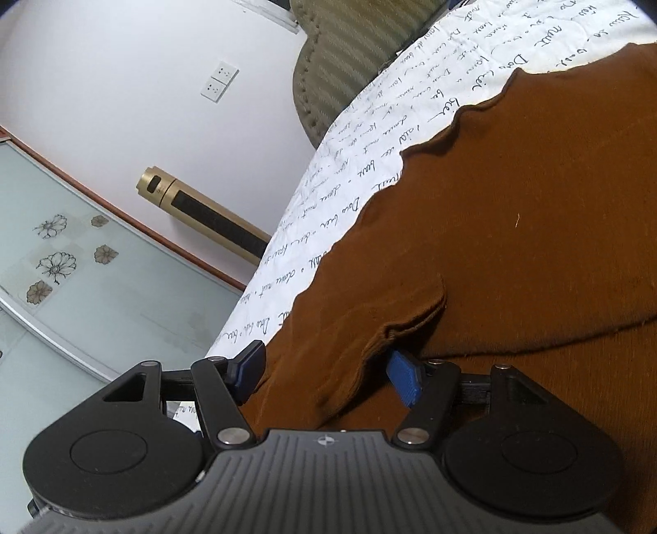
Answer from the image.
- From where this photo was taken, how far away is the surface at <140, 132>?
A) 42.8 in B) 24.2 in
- A
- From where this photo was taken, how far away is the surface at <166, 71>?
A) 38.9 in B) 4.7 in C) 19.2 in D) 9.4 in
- A
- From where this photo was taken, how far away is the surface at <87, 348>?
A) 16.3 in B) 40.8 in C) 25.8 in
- C
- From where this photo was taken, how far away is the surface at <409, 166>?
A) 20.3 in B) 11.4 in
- B
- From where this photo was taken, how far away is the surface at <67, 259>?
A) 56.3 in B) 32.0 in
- B
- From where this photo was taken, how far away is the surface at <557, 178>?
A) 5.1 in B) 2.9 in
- A
